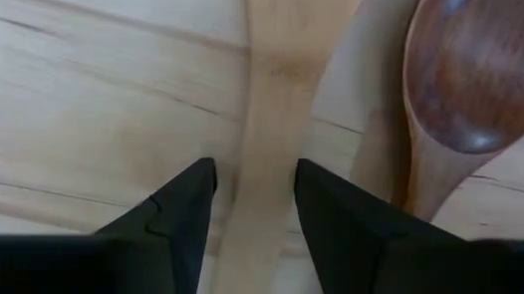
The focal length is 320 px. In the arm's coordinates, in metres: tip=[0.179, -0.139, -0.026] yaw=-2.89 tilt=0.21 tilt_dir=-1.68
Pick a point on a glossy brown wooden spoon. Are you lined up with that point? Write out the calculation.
Glossy brown wooden spoon: pixel (471, 65)
Spot straight below the gripper: (253, 171)
Error right in the image ≈ 0.056 m
Error up in the image ≈ 0.036 m
Image right, in the arm's axes = (cos(yaw), sin(yaw)) = (cos(-2.89), sin(-2.89)) = (-0.969, -0.249)
Image up, in the arm's axes = (-sin(yaw), cos(yaw)) = (0.249, -0.969)
Move = error right × image right + error up × image up = 0.056 × (-0.969, -0.249) + 0.036 × (0.249, -0.969) = (-0.045, -0.049) m
Target = tip + move = (0.179, -0.139) + (-0.045, -0.049) = (0.134, -0.188) m
Distance to move = √((-0.045)² + (-0.049)²) = 0.067 m
Lined up (within 0.02 m)? 0.067 ≥ 0.02, so no
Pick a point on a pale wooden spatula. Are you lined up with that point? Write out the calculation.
Pale wooden spatula: pixel (277, 94)
Spot straight below the gripper: (253, 171)
Error right in the image ≈ 0.005 m
Error up in the image ≈ 0.028 m
Image right, in the arm's axes = (cos(yaw), sin(yaw)) = (cos(-2.89), sin(-2.89)) = (-0.969, -0.249)
Image up, in the arm's axes = (-sin(yaw), cos(yaw)) = (0.249, -0.969)
Move = error right × image right + error up × image up = 0.005 × (-0.969, -0.249) + 0.028 × (0.249, -0.969) = (0.002, -0.028) m
Target = tip + move = (0.179, -0.139) + (0.002, -0.028) = (0.181, -0.167) m
Distance to move = √(0.002² + (-0.028)²) = 0.028 m
Lined up (within 0.02 m)? 0.028 ≥ 0.02, so no
